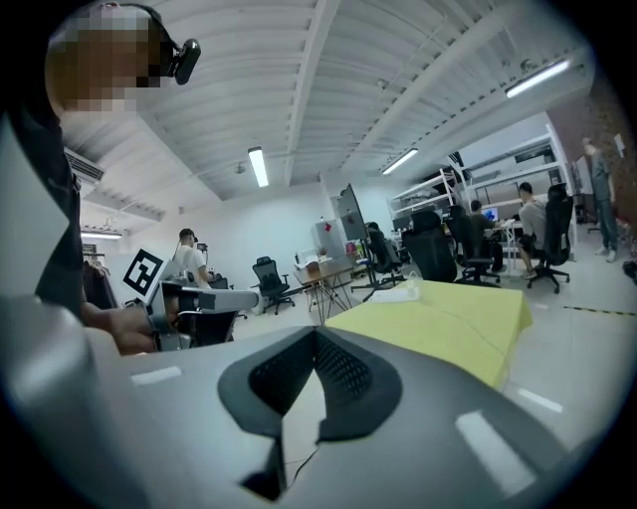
depth at the spot at pixel (256, 253): 11.0 feet
camera depth of the power strip at pixel (397, 295): 2.1 feet
range the power strip at pixel (397, 295) to the tabletop at pixel (448, 323): 0.9 feet
the spot at pixel (317, 177)/the spot at pixel (245, 283) closer to camera: the spot at pixel (245, 283)
3D dist the spot at pixel (317, 177) to the spot at pixel (271, 142): 6.2 feet
the tabletop at pixel (448, 323) z distance from camera: 1.2 feet
sensor-to-spot at pixel (288, 326) distance: 7.0 feet
